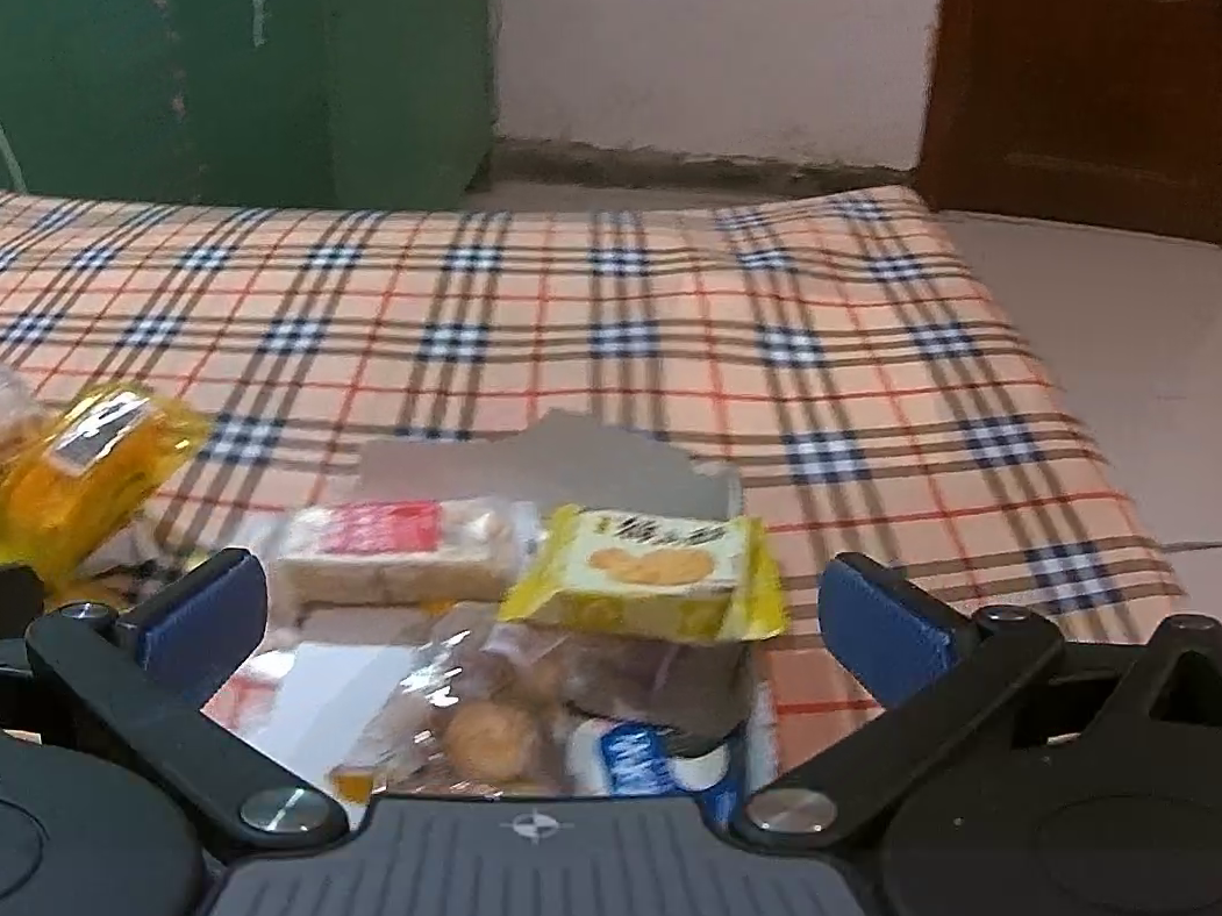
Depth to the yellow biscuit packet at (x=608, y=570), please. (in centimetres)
27.3 cm.
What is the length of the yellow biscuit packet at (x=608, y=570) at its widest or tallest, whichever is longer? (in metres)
0.083 m.
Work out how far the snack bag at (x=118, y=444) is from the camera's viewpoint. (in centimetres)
31.2 cm.
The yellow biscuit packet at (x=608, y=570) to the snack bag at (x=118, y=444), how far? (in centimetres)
19.7 cm.
